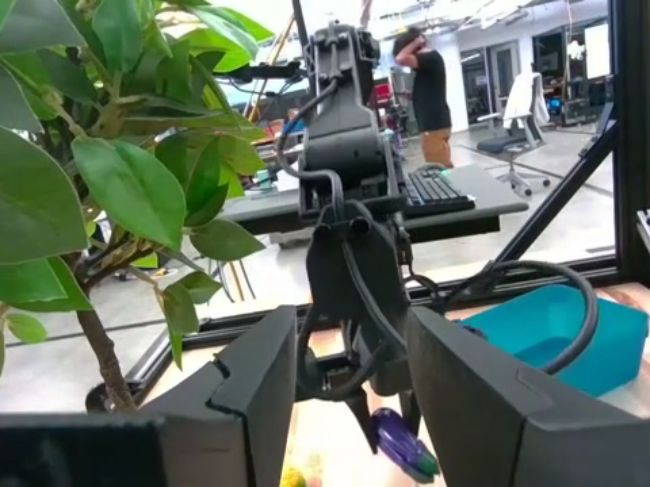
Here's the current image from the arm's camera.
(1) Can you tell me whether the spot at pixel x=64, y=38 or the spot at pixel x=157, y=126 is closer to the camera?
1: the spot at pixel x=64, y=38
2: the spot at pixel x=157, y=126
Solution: 1
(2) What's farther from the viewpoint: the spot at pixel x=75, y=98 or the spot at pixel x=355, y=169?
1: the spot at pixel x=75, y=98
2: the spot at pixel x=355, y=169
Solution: 2
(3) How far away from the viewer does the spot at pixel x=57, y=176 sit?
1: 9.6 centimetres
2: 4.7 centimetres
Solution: 1
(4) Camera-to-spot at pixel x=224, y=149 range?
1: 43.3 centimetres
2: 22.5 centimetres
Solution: 2
